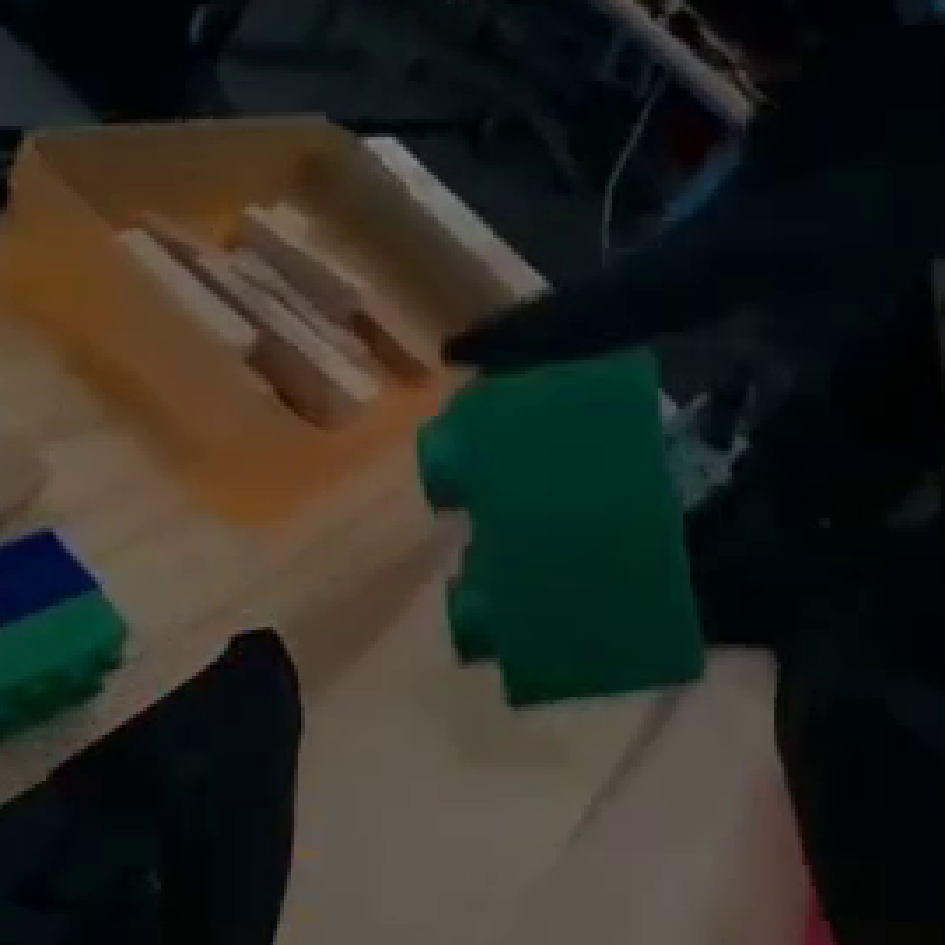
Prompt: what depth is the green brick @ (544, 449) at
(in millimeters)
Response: Around 106 mm.

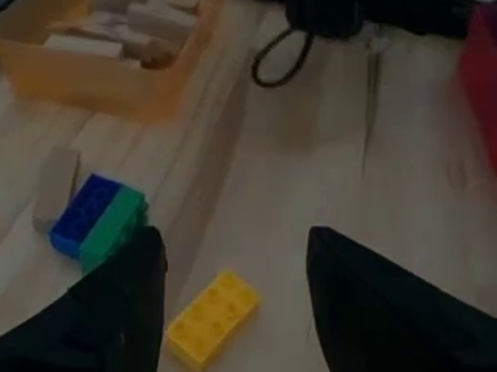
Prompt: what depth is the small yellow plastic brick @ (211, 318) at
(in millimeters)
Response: Around 322 mm.

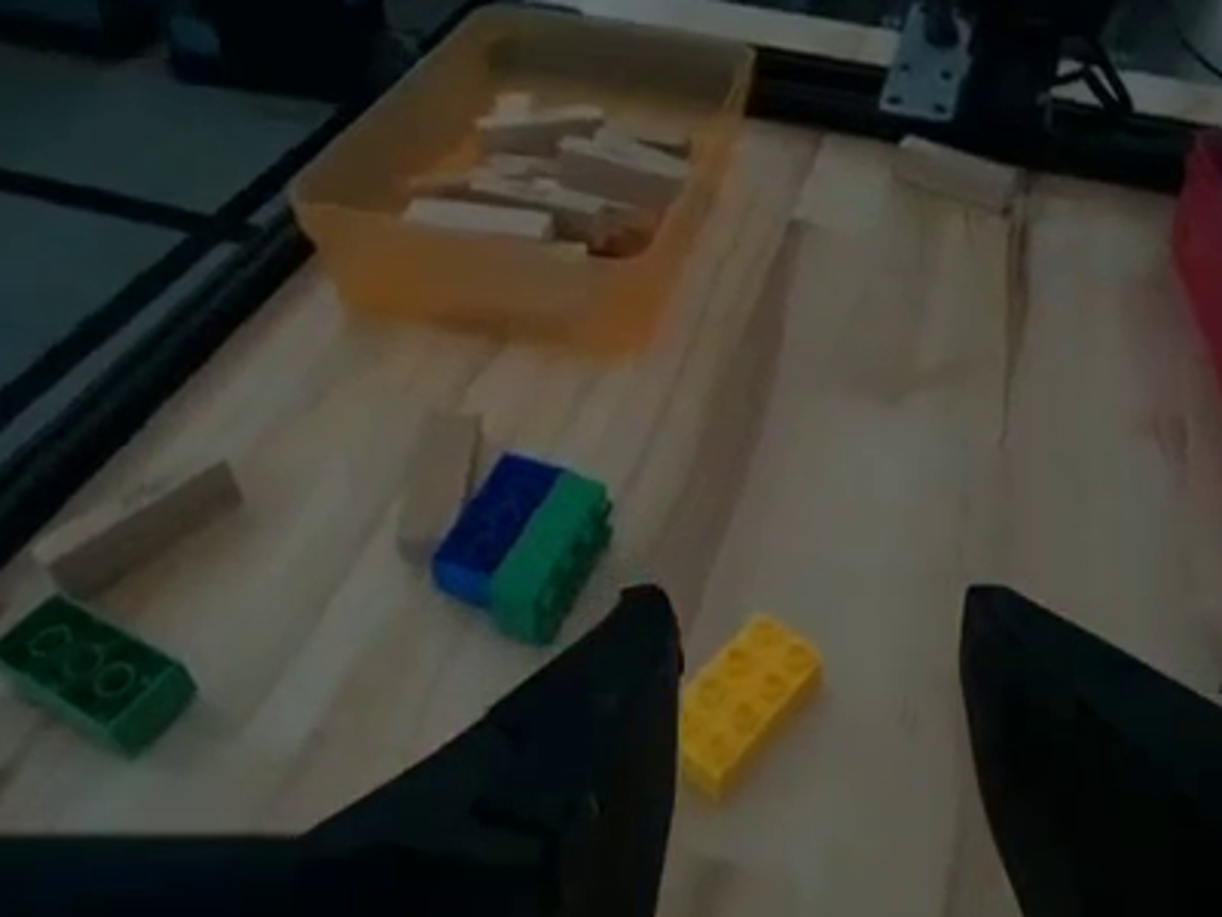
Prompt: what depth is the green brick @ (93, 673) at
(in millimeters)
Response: Around 343 mm.

